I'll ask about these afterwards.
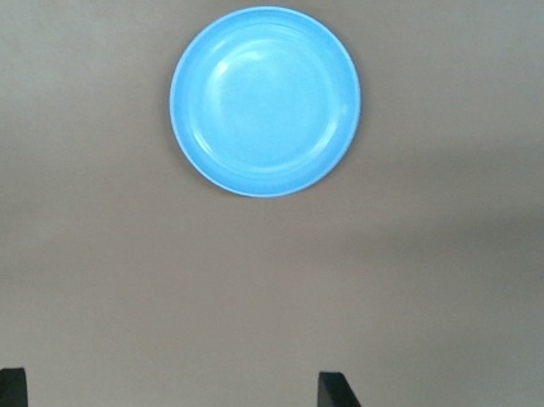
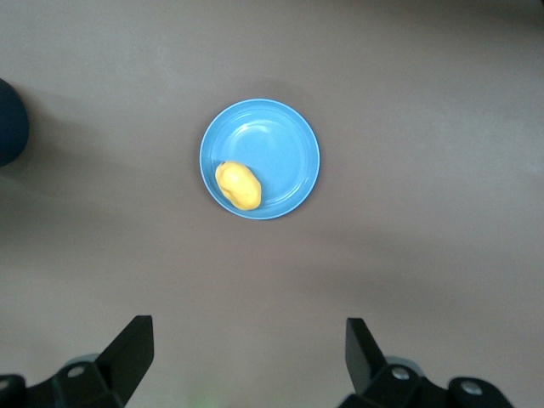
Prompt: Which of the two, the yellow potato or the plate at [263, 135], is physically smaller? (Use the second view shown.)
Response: yellow potato

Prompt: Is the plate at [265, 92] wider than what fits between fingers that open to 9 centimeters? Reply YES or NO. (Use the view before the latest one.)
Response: YES

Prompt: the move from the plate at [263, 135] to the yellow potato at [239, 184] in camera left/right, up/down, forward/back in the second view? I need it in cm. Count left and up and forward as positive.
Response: (+4, -9, -4)

